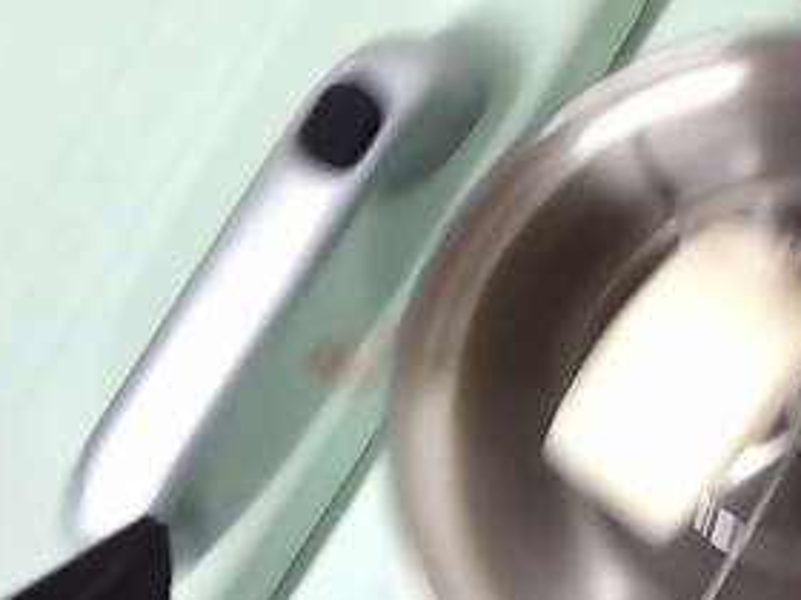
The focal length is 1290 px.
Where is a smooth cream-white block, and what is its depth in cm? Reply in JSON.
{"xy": [708, 350], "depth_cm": 24.6}
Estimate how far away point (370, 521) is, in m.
0.330
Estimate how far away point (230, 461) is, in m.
0.296
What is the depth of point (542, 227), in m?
0.240
